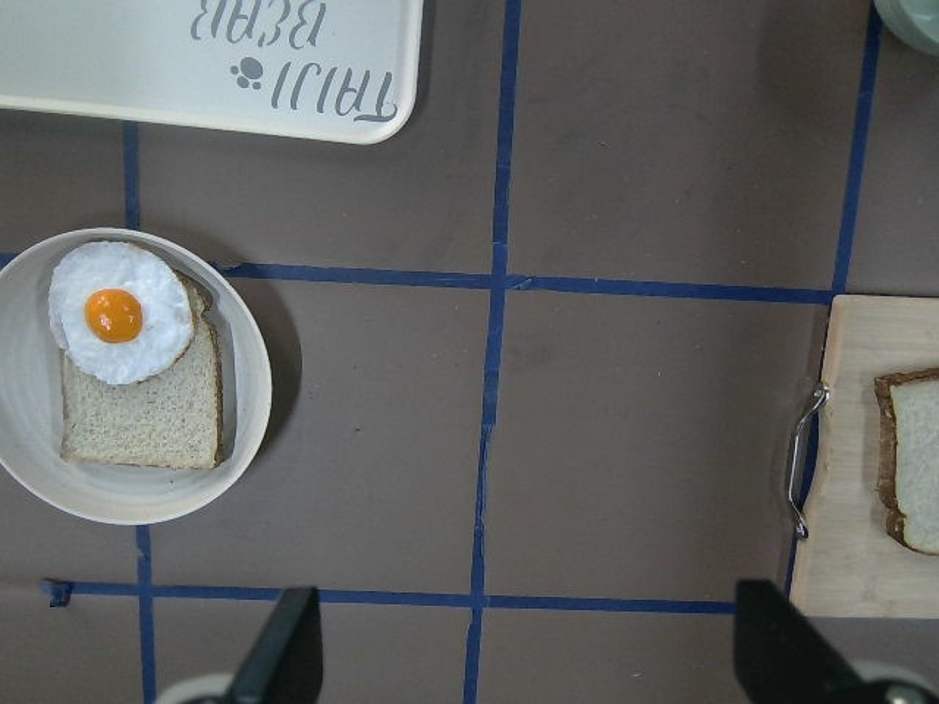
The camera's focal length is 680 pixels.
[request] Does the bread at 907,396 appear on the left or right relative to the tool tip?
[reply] right
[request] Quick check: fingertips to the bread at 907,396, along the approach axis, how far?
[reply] around 303 millimetres
